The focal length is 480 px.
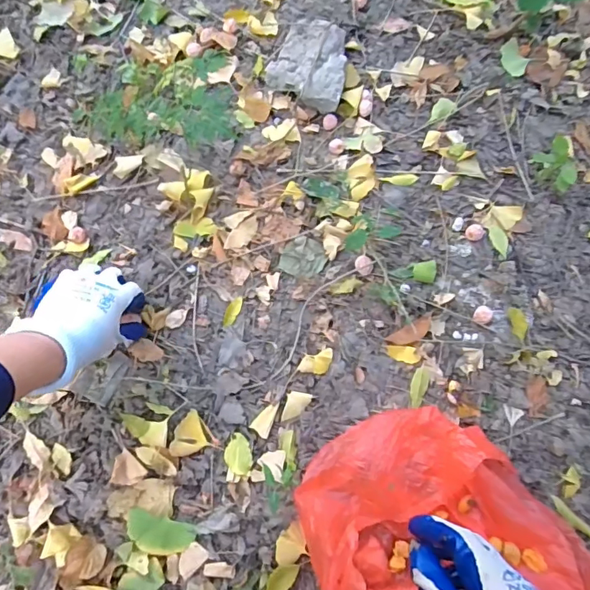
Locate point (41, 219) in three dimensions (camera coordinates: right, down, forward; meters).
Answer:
(-0.327, -0.098, 0.618)

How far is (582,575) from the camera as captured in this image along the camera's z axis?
441mm

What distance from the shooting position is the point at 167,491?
0.505 metres

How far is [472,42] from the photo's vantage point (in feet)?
2.523

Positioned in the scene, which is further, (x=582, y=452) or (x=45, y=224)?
(x=45, y=224)

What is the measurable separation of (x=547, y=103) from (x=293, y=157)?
39.6 centimetres

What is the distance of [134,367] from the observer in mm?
557

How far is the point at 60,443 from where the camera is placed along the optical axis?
52.4 cm

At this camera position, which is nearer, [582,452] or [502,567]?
[502,567]

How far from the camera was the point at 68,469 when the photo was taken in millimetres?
516

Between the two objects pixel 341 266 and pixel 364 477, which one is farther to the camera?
pixel 341 266

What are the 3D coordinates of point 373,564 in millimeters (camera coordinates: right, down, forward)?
(78, 266, 473)

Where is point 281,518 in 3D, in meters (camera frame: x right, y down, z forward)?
(-0.014, 0.233, 0.499)

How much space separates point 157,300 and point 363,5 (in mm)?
592

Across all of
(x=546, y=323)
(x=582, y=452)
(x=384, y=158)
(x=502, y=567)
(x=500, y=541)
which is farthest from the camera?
(x=384, y=158)

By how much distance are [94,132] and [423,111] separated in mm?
476

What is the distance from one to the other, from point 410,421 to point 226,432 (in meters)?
0.200

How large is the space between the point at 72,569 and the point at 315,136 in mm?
598

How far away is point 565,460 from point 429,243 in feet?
0.954

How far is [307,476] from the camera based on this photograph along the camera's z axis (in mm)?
479

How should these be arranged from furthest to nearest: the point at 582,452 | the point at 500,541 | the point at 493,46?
the point at 493,46 > the point at 582,452 > the point at 500,541

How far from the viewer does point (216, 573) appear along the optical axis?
48.1 cm

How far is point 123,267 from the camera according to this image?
0.603 meters
